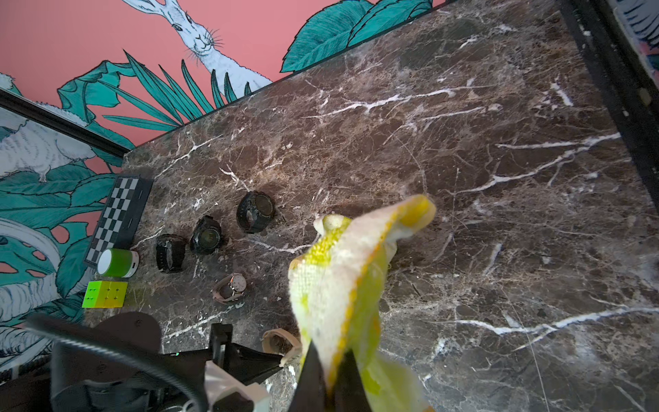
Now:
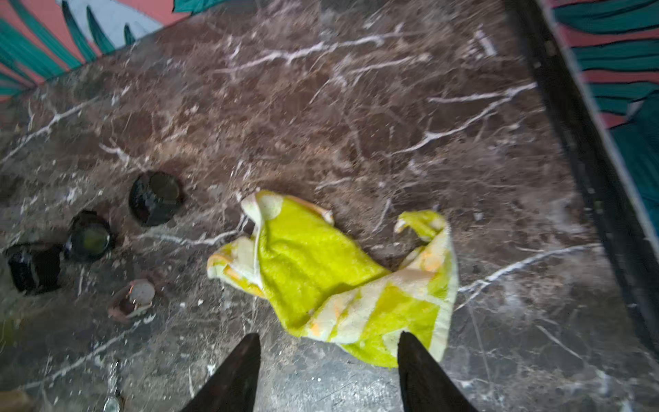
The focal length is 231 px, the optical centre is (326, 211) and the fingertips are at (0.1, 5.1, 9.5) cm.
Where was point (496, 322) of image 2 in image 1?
[564, 371]
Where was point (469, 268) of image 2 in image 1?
[534, 310]
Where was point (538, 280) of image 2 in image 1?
[618, 337]
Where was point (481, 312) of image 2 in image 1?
[546, 358]
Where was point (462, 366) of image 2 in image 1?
[520, 408]
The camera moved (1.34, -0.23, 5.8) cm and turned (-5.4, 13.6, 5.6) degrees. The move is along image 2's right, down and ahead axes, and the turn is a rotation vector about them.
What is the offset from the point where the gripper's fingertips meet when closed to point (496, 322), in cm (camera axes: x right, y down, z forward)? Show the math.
Match in image 1: (564, 371)
Lens distortion: small
Corrected for the turn = (564, 371) rotated by (5.4, -13.6, -5.6) degrees = (474, 300)
Shift in x = 474 - 496 = -22 px
Pixels from centre = 474 - 326 = 148 px
Depth = (focal length * move right - pixels from centre * move ahead) / shift = (231 * 1.34 - 148 * 5.8) / (-22) = (309.54 - 858.4) / (-22) = -548.86 / (-22) = 24.9 cm
Right of the camera ≈ 18.5 cm
Down from the camera ≈ 11.1 cm
Offset = (right, down, depth) - fingertips = (18.5, 11.1, 24.9) - (0.1, 5.1, 9.5) = (18.4, 6.0, 15.4) cm
Between the fingers? no
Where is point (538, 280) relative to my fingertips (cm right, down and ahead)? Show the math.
Match in image 1: (618, 337)
Lens distortion: small
Corrected for the turn = (618, 337) rotated by (5.4, -13.6, -5.6) degrees = (507, 268)
Shift in x = 507 - 538 = -31 px
Pixels from centre = 507 - 326 = 181 px
Depth = (focal length * move right - pixels from centre * move ahead) / shift = (231 * 1.34 - 181 * 5.8) / (-31) = (309.54 - 1049.8) / (-31) = -740.26 / (-31) = 23.9 cm
Right of the camera ≈ 22.1 cm
Down from the camera ≈ 6.6 cm
Offset = (right, down, depth) - fingertips = (22.1, 6.6, 23.9) - (0.1, 5.1, 9.5) = (22.0, 1.5, 14.4) cm
Between the fingers? no
